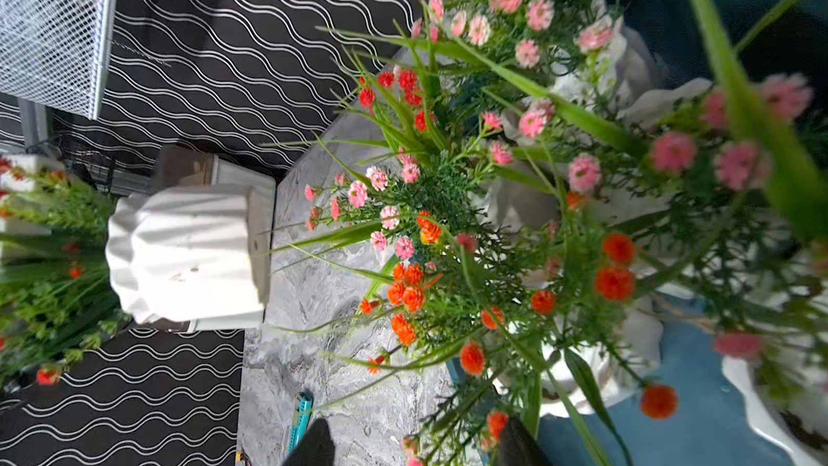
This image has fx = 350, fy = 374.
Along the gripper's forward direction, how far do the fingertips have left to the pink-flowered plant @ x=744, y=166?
Around 0.7 in.

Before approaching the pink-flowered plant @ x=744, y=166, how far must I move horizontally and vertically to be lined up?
Right: 2.9 in / up: 2.6 in.

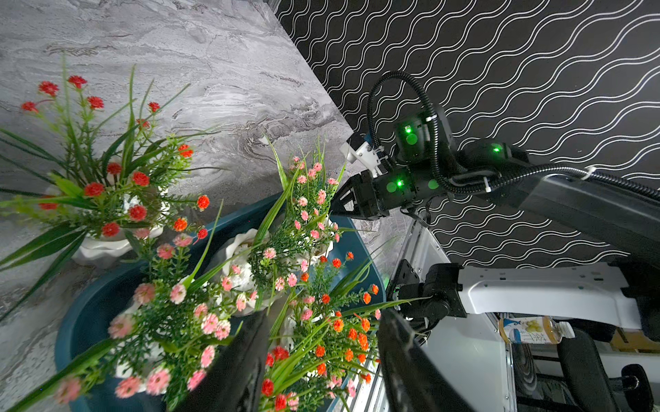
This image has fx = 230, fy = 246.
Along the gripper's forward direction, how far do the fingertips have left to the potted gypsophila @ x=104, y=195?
Around 3.0 in.

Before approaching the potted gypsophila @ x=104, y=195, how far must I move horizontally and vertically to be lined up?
Left: 5.9 in / up: 0.7 in.

